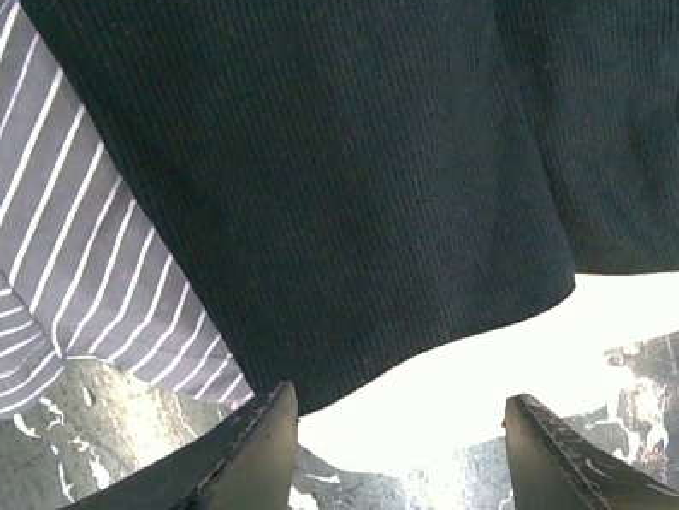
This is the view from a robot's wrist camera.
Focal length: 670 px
### Work out how far the point at [450, 118] is from the point at [563, 64].
A) 40 millimeters
B) 110 millimeters
C) 25 millimeters
D) 67 millimeters
A

### The point at [380, 266] from the point at [585, 225], distance?
A) 71 millimeters
B) 42 millimeters
C) 25 millimeters
A

### From the camera, how far is the point at [566, 183]?
A) 359 millimeters
B) 102 millimeters
C) 191 millimeters
C

### Looking at this photo, what's the depth of the point at [469, 411]?
A) 182 millimeters
B) 654 millimeters
C) 96 millimeters
D) 345 millimeters
A

### How far back from the lens is the point at [450, 118]?
A) 166 millimeters
B) 290 millimeters
A

### Which would the camera see as farther away: the point at [585, 225] or the point at [380, 266]?
A) the point at [585, 225]
B) the point at [380, 266]
A

### How far would I have to move to get from the point at [566, 183] to the point at [168, 219] in a straight line?
A) 111 millimeters
B) 75 millimeters
A

